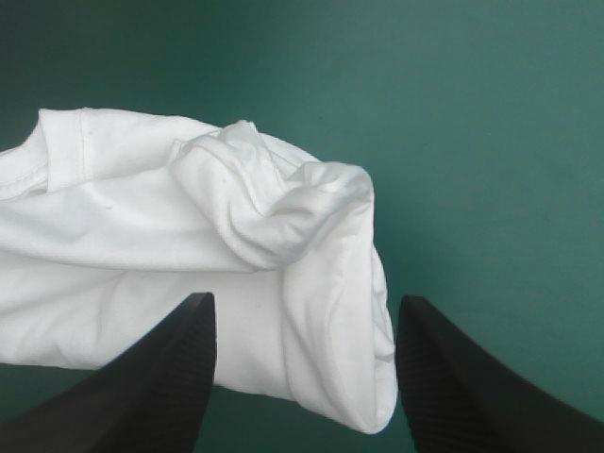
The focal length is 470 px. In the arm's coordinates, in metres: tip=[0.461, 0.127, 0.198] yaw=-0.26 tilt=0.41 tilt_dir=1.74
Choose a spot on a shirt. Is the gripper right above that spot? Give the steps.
Shirt: pixel (142, 216)
Where the gripper would land: (330, 290)
Gap right in the image ~ -0.084 m
Gap up in the image ~ 0.026 m
Image right, in the arm's axes = (cos(yaw), sin(yaw)) = (cos(-0.26), sin(-0.26)) = (0.966, -0.257)
Image up, in the arm's axes = (-sin(yaw), cos(yaw)) = (0.257, 0.966)
Move = gap right * image right + gap up * image up = -0.084 * (0.966, -0.257) + 0.026 * (0.257, 0.966) = (-0.074, 0.047) m
Goal = tip + move = (0.461, 0.127) + (-0.074, 0.047) = (0.387, 0.174) m
Distance to move = sqrt((-0.074)**2 + 0.047**2) = 0.088 m
Lined up (within 0.02 m)? 0.088 >= 0.02, so no
